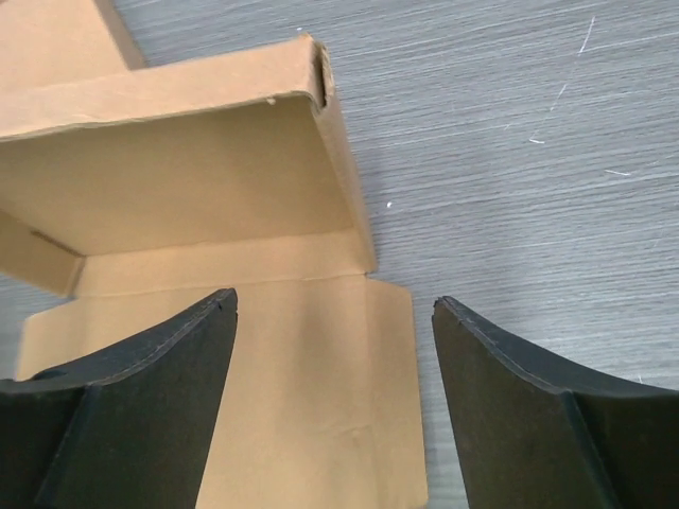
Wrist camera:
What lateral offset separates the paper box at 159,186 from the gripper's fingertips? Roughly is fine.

The arm's lateral step to align the jaws with the paper box at 159,186 is 8 centimeters left.

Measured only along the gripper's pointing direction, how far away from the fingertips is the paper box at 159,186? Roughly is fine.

Depth-wise, along the approach, the paper box at 159,186 lies in front of the fingers by 7 centimeters.

